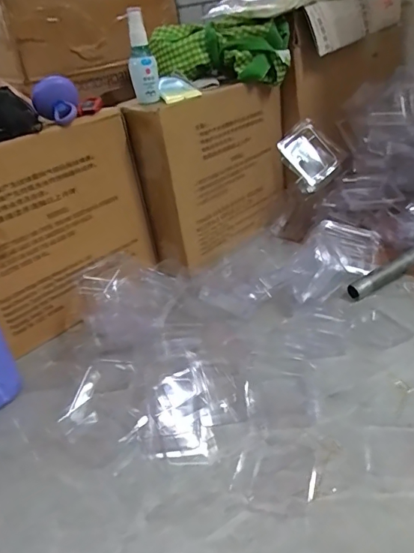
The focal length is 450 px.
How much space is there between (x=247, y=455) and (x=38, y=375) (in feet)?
0.992

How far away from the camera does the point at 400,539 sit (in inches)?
13.93

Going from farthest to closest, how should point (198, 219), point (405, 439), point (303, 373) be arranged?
1. point (198, 219)
2. point (303, 373)
3. point (405, 439)

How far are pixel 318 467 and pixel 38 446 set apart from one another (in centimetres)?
28.9

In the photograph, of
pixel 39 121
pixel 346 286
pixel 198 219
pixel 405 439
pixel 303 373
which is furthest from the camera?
pixel 198 219

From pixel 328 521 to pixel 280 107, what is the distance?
0.646m

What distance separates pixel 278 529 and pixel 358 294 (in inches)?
13.41

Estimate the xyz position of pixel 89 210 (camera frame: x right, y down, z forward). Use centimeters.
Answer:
(-17.2, -9.7, 65.9)

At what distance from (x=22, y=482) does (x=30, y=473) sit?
1.0cm

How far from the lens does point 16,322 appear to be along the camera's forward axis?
2.006ft

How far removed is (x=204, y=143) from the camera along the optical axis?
0.683 meters

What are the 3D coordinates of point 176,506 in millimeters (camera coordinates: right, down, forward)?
(-27, 204, 404)

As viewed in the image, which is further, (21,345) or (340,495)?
(21,345)

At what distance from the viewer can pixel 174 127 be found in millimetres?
628

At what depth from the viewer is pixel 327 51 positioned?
2.415ft

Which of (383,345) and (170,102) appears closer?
(383,345)

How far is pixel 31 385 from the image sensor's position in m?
0.573

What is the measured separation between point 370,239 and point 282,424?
0.355 m

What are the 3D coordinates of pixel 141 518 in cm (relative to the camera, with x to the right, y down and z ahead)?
(-5.7, 21.1, 39.7)

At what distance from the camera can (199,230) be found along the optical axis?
734mm

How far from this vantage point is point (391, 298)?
617 mm

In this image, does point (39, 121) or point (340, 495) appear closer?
point (340, 495)

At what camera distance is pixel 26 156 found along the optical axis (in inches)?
22.11
